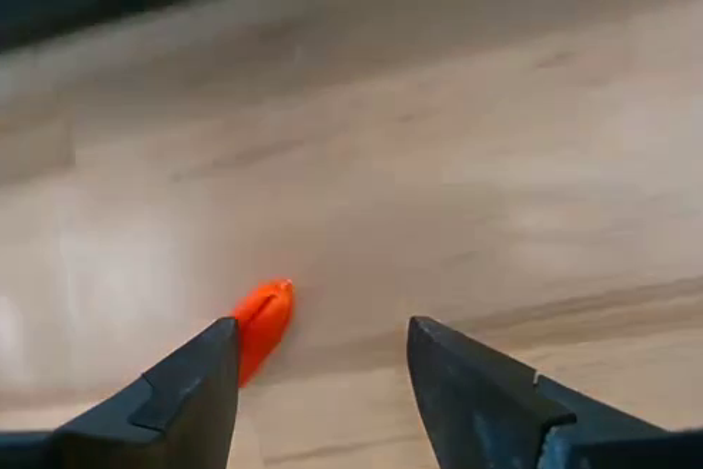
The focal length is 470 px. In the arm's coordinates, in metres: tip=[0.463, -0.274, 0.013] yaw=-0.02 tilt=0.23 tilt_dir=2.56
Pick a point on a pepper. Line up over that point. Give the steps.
Pepper: at (261, 321)
Spot straight below the gripper: (338, 320)
Offset right in the image ≈ -0.018 m
Offset up in the image ≈ 0.001 m
Image right, in the arm's axes = (cos(yaw), sin(yaw)) = (cos(-0.02), sin(-0.02)) = (1.000, -0.020)
Image up, in the arm's axes = (-sin(yaw), cos(yaw)) = (0.020, 1.000)
Move = offset right · image right + offset up · image up = -0.018 · (1.000, -0.020) + 0.001 · (0.020, 1.000) = (-0.018, 0.001) m
New position = tip + move = (0.463, -0.274) + (-0.018, 0.001) = (0.445, -0.273) m
Length of the move = √((-0.018)² + 0.001²) = 0.018 m
Lined up already (within 0.02 m)? 0.018 < 0.02, so yes
